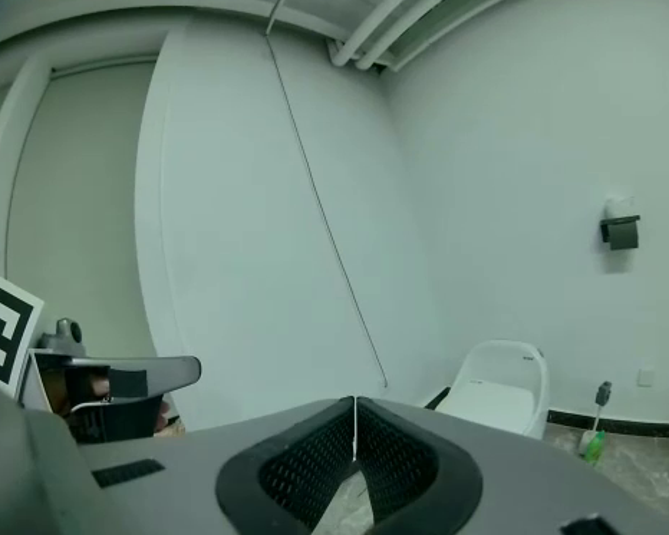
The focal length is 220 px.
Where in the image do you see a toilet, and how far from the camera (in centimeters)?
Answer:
(503,383), 73.0 centimetres
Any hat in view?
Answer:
No
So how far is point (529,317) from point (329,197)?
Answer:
Best guess: 124.1 centimetres.
